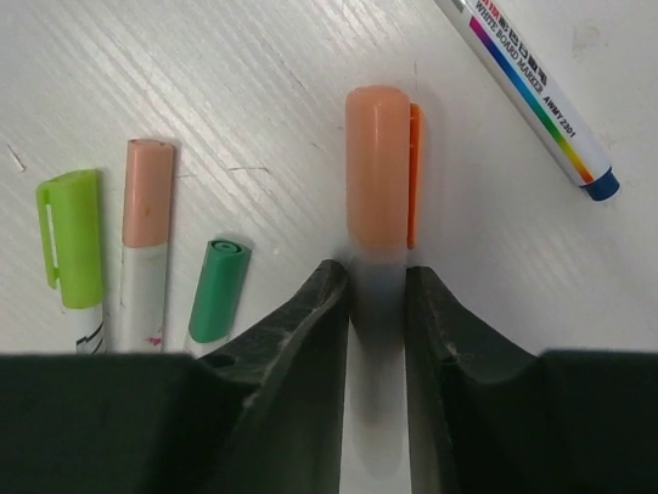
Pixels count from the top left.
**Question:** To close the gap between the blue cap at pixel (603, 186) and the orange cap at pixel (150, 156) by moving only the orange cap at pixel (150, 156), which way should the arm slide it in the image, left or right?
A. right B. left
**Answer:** A.

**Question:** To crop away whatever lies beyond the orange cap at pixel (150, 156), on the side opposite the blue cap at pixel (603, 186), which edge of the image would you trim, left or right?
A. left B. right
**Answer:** A.

